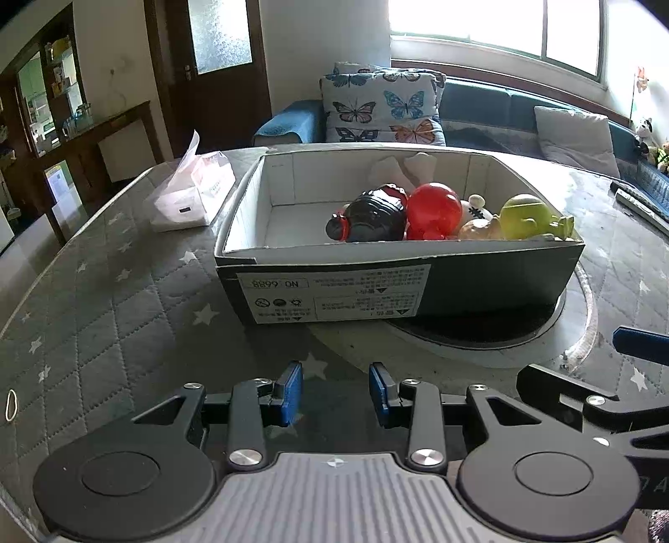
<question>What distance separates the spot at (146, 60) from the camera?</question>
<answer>144.2 cm.</answer>
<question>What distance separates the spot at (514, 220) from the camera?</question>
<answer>21.2 cm.</answer>
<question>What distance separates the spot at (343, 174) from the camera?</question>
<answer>33.9 cm.</answer>
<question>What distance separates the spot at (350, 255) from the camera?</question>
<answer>18.3 cm.</answer>
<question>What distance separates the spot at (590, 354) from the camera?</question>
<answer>19.3 cm.</answer>
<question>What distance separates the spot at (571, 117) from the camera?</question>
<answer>124.7 cm.</answer>
